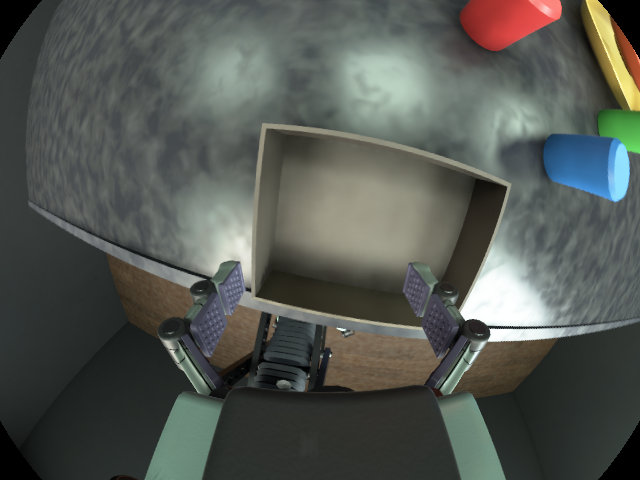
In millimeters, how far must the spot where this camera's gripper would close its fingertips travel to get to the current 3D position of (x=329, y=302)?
48

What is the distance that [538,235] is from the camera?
0.599ft

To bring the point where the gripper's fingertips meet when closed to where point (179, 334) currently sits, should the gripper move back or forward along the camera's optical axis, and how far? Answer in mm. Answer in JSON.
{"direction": "back", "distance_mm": 65}

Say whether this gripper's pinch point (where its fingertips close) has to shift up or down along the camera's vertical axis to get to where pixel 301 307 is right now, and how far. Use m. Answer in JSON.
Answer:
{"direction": "down", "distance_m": 0.029}

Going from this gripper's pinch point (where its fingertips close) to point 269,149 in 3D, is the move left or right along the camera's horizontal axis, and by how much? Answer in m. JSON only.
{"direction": "left", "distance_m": 0.036}

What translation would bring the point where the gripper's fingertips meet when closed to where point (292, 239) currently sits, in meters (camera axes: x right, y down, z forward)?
(-0.027, -0.024, 0.057)

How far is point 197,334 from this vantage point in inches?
3.18

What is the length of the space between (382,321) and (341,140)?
0.140 meters

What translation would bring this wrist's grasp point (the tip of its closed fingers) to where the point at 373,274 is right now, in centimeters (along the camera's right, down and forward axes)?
(4.6, 0.8, 6.0)

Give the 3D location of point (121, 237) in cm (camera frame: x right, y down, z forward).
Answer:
(-33.6, -0.4, 26.9)

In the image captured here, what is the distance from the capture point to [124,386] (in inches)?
48.69

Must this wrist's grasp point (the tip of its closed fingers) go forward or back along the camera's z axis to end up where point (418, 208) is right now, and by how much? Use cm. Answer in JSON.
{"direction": "forward", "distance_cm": 3.2}

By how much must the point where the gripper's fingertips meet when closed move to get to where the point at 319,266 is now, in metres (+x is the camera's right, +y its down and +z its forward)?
(-0.003, 0.001, 0.064)

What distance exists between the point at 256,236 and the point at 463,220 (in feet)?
0.566

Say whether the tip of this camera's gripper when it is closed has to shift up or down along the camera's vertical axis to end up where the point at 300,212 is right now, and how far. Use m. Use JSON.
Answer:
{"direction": "up", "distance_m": 0.047}

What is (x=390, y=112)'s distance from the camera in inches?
6.66

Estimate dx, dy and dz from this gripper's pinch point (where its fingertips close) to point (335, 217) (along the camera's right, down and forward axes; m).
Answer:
(0.010, -0.042, 0.045)

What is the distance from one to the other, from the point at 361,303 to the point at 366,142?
0.127m

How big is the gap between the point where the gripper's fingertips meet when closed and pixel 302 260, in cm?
6.6

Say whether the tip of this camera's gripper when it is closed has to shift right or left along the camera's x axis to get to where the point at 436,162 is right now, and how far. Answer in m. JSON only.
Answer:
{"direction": "right", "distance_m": 0.079}
